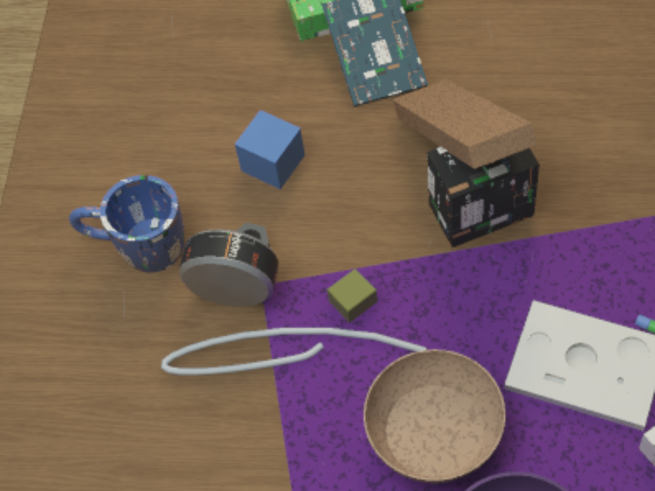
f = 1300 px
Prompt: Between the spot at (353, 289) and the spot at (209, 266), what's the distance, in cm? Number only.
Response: 13.2

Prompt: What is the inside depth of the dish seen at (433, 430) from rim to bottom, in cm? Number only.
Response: 3.6

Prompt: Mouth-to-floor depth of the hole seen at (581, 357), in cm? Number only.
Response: 0.8

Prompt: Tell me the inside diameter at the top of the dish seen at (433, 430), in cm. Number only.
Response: 11.6

